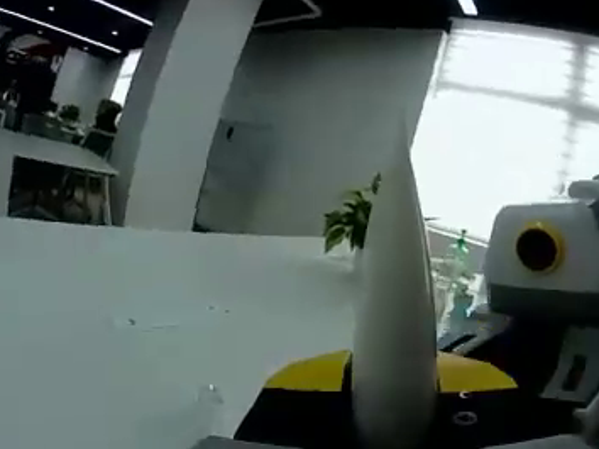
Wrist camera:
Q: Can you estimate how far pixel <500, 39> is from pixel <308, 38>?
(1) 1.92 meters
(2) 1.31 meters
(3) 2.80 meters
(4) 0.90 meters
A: (1) 1.92 meters
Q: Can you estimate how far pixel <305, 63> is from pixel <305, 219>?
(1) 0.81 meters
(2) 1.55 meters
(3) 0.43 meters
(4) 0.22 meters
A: (2) 1.55 meters
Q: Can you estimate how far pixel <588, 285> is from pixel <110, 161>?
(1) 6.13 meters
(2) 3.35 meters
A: (2) 3.35 meters
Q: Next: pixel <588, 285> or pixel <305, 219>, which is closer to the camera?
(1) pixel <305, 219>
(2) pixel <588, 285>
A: (2) pixel <588, 285>
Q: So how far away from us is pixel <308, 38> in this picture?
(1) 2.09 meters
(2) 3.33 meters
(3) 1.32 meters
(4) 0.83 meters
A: (2) 3.33 meters
